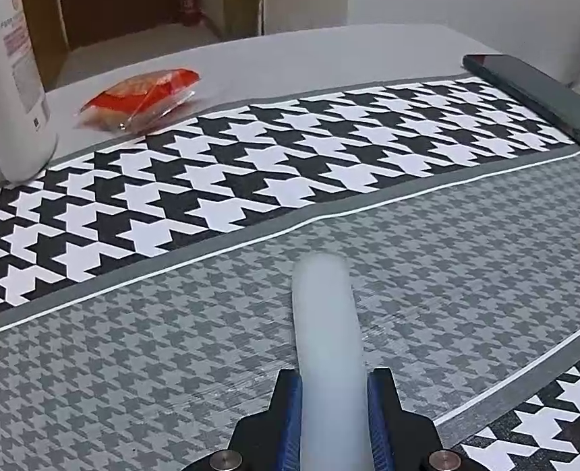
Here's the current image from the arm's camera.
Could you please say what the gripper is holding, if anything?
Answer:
The gripper is holding a whitish, translucent stick-shaped object with a rounded end.
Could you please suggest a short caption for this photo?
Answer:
Gripper above a houndstooth tablecloth
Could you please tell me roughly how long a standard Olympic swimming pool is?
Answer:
A standard Olympic swimming pool is 50 metres long.
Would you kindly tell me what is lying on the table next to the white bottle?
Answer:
A red and clear packet
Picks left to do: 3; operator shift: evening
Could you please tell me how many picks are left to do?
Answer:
3 picks
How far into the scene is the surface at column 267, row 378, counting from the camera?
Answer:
That's 137 mm.
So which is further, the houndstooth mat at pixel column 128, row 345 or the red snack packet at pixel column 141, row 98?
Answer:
The red snack packet is more distant.
